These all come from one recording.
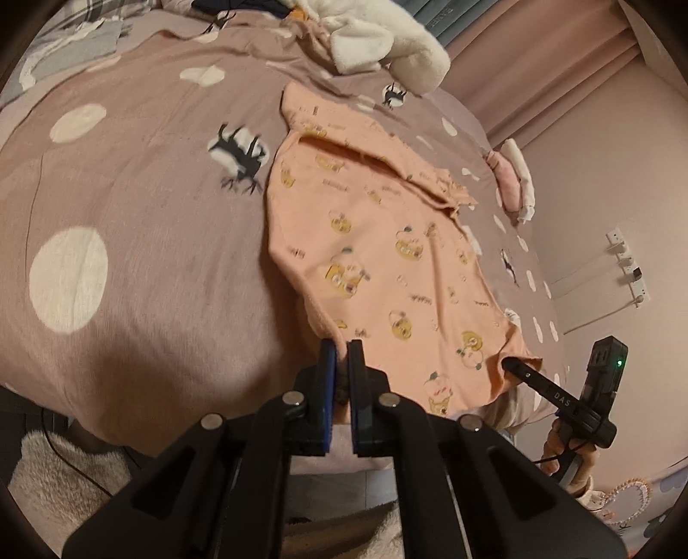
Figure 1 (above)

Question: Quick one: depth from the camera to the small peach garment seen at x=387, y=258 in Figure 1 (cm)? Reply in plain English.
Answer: Somewhere near 26.6 cm.

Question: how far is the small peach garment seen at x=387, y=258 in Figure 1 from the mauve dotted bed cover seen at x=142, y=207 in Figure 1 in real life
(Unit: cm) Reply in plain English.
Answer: It comes to 22.7 cm.

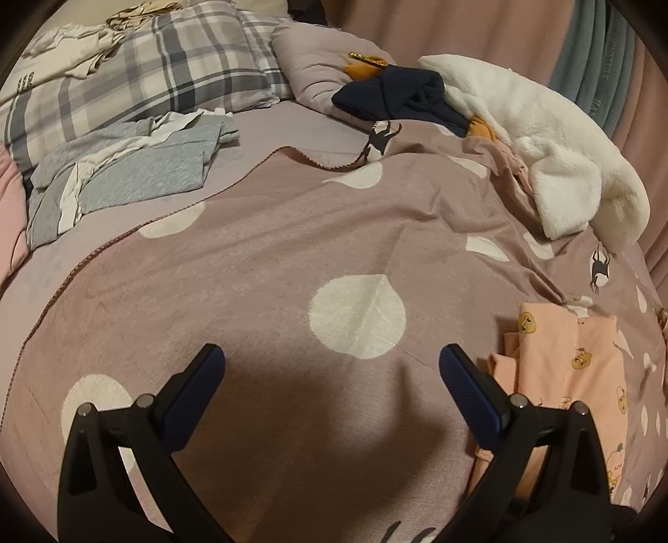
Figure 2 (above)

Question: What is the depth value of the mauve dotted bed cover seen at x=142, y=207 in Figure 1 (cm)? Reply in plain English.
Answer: Roughly 14.3 cm.

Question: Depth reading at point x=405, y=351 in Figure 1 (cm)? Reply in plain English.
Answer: Somewhere near 22.0 cm.

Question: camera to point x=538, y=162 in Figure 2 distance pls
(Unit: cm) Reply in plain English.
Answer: That's 30.0 cm.

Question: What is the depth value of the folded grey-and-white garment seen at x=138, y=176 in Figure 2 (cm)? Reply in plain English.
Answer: 20.9 cm, roughly.

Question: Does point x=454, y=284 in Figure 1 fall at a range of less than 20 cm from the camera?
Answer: nope

